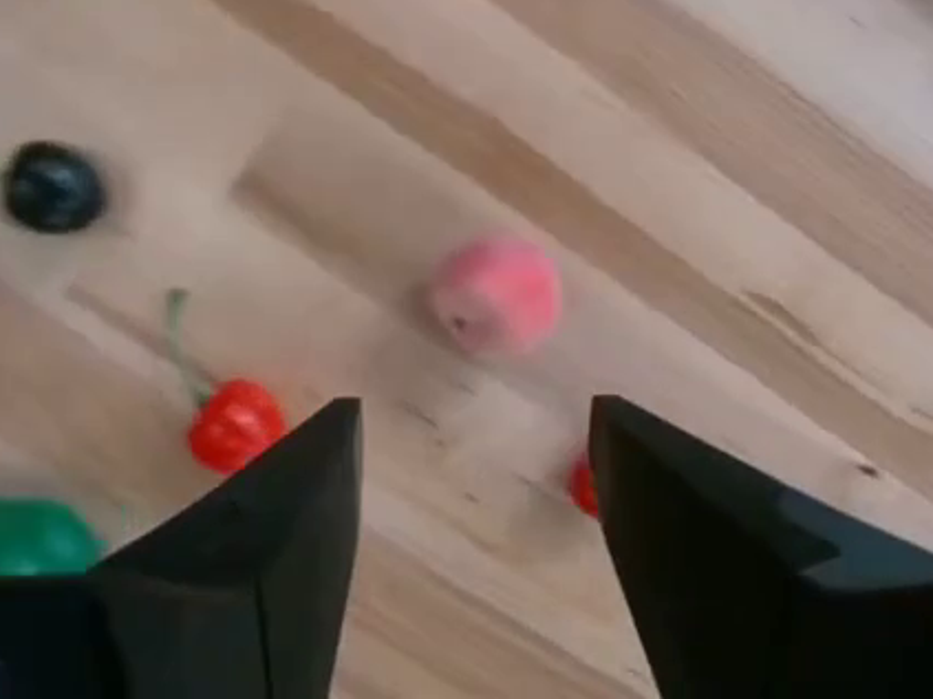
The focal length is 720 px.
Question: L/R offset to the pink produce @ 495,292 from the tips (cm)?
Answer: Estimate: 1.1 centimetres right.

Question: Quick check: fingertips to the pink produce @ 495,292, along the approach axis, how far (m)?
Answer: Roughly 0.094 metres ahead of the tips.

